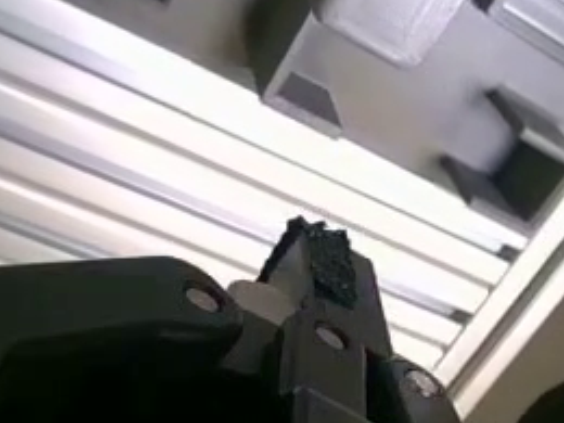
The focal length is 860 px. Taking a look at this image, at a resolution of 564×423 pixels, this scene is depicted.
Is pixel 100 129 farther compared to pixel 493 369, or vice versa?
pixel 493 369

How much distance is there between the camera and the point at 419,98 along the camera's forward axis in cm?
35.3

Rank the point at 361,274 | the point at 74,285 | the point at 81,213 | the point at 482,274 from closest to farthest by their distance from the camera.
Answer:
the point at 74,285, the point at 361,274, the point at 81,213, the point at 482,274

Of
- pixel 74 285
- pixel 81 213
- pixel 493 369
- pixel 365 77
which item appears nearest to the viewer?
pixel 74 285

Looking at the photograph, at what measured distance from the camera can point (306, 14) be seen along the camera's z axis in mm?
295

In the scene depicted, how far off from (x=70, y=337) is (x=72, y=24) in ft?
0.856

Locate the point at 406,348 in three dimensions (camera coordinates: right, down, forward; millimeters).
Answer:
(63, 69, 425)

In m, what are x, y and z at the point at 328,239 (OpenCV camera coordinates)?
(0.009, 0.005, 0.157)

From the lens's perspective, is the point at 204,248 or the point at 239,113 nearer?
the point at 239,113

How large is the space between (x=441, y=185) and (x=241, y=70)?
101mm

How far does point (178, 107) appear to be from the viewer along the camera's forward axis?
350mm

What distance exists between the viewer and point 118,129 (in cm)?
35.1

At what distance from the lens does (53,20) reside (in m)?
0.329

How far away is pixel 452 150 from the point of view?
0.366 metres

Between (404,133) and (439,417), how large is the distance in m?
0.255

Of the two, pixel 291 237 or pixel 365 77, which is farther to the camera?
pixel 365 77

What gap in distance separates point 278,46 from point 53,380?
23.3 cm

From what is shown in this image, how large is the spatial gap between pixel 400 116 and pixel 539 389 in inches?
49.91

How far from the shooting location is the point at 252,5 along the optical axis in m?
0.329

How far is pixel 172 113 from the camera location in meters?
0.351

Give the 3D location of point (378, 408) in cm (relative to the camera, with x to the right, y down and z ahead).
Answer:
(1.3, 2.7, 11.5)

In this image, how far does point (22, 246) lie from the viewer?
0.372 metres
